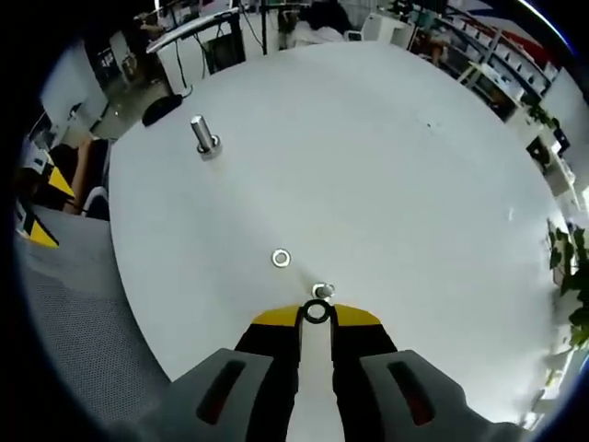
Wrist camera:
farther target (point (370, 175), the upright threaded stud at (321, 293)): Point (370, 175)
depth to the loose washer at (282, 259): 20 cm
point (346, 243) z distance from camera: 20 cm
